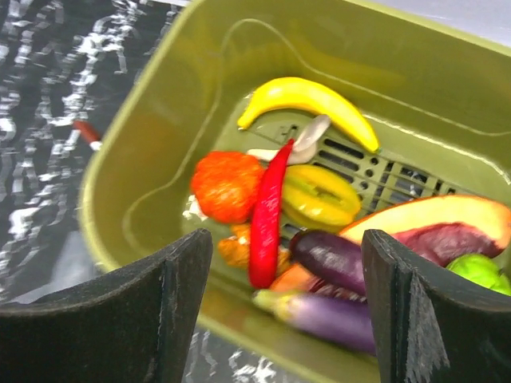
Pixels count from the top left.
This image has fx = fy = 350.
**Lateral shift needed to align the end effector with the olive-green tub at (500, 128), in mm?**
Roughly 204 mm right for the olive-green tub at (500, 128).

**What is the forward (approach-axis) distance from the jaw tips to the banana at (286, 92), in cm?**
About 25.6 cm, forward only.

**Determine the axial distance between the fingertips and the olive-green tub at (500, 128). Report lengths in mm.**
About 182 mm.

